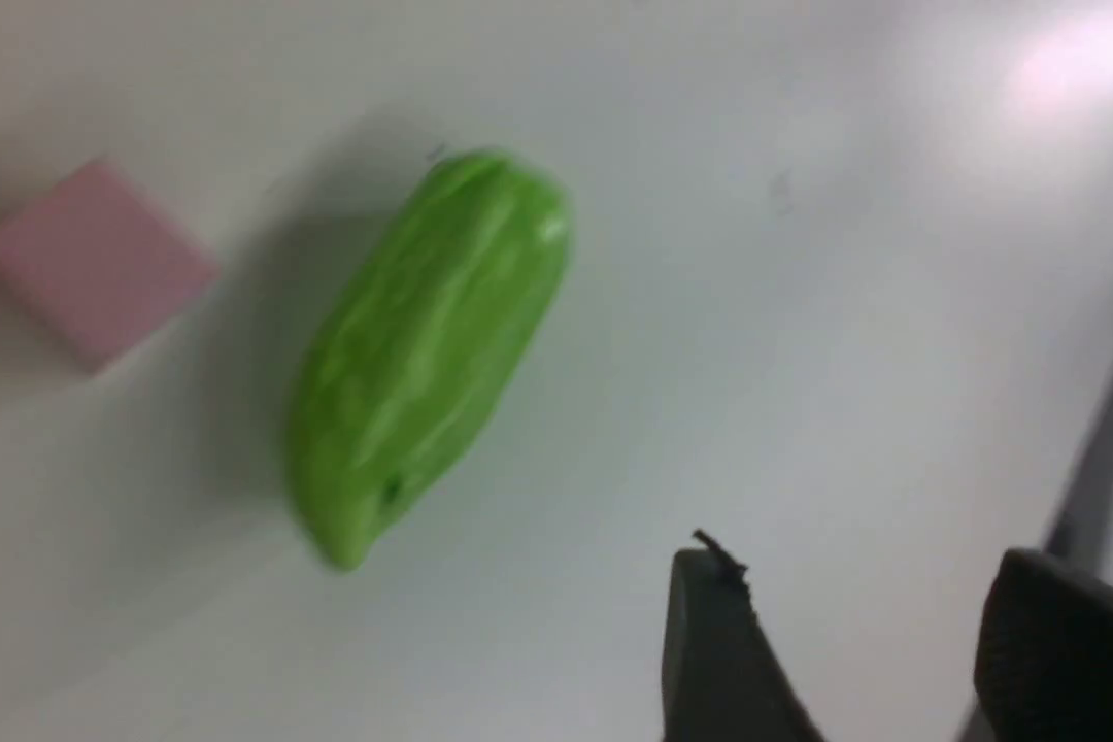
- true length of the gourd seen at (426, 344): 11 centimeters
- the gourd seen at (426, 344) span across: 5 centimeters
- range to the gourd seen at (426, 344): 22 centimeters
